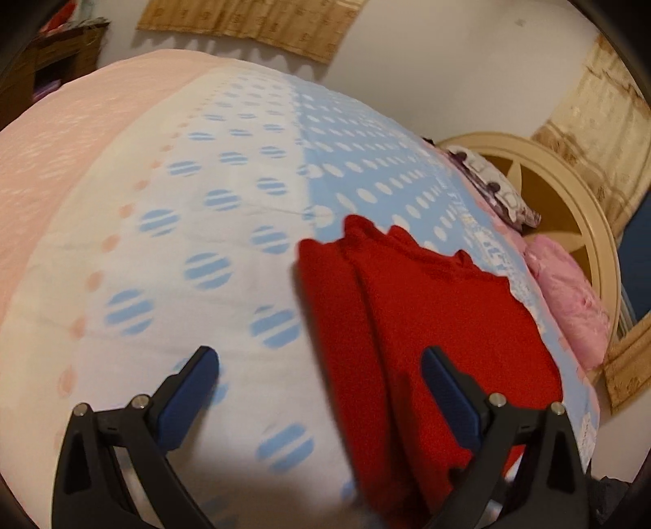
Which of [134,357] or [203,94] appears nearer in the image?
[134,357]

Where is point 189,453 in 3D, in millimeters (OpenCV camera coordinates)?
(-54, 73, 76)

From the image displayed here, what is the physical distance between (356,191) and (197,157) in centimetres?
18.4

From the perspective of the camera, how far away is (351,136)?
450mm

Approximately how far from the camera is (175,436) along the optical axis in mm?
61

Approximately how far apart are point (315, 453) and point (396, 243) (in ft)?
0.583

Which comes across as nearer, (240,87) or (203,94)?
(203,94)

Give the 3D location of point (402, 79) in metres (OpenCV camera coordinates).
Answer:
(0.713, -1.684, 1.507)

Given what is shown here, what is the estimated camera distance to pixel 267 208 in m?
0.192

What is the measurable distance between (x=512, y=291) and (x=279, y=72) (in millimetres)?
1012

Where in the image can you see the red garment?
(431,321)

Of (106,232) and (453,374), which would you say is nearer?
(453,374)

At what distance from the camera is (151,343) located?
3.77 inches

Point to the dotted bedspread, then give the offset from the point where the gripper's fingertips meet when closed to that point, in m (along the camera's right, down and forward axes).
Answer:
(228, 227), offset (-0.061, -0.070, 0.031)

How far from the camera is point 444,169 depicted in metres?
0.761

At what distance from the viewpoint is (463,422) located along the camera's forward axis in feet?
0.216

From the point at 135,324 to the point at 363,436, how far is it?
0.128m

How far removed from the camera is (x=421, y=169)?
543mm

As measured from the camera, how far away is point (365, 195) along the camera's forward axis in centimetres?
29.3
